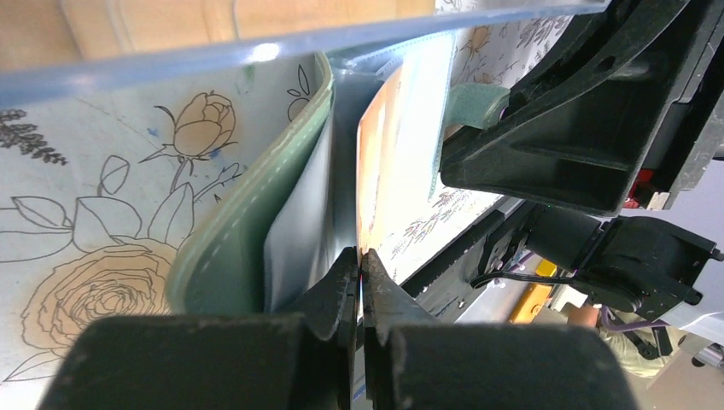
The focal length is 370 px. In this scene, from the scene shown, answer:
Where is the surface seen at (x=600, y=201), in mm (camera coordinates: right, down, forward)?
(108, -4, 165)

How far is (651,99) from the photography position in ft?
0.470

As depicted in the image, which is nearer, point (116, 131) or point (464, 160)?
point (116, 131)

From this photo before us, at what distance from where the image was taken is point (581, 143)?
0.164 meters

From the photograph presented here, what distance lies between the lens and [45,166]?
0.257 feet

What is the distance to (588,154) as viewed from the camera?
0.161 meters

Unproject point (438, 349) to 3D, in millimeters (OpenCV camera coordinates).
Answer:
(7, 12, 32)

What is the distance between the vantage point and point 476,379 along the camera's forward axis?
0.030m

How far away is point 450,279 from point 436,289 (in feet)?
0.071

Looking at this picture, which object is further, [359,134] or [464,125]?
[464,125]

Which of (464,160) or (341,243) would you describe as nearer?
(341,243)

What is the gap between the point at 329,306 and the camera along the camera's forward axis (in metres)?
0.085

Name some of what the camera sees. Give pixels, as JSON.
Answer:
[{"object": "open green card holder", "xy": [247, 222]}]

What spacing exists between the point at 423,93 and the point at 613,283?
292mm

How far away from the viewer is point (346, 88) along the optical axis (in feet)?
0.403

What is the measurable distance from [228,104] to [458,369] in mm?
94

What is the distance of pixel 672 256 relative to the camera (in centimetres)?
31.8

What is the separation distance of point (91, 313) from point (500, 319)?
0.666 metres
